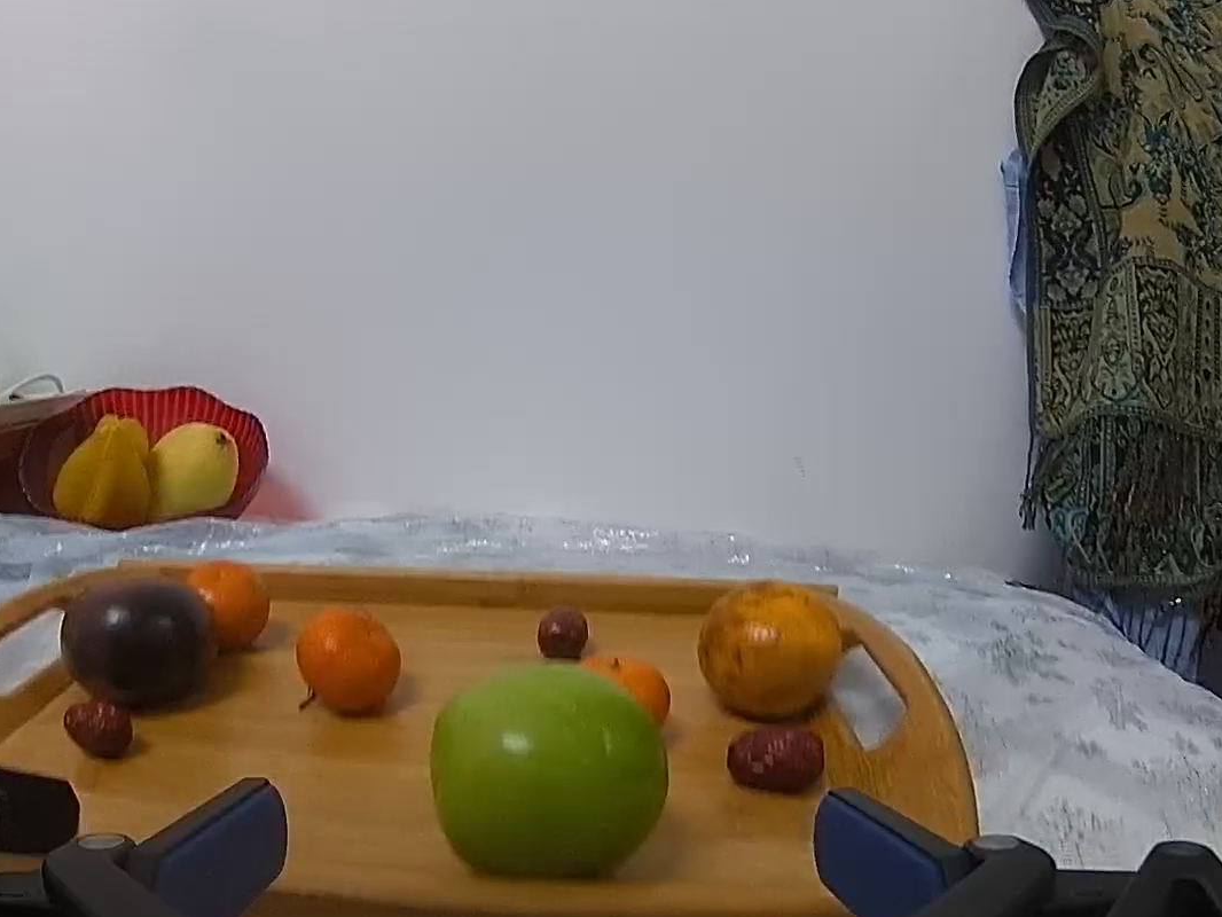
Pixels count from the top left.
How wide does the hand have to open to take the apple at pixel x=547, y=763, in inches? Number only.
2.2
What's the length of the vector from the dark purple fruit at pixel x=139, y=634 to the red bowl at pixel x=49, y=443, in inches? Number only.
18.3
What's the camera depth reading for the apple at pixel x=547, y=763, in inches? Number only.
7.3
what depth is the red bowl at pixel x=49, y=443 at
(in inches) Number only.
24.7
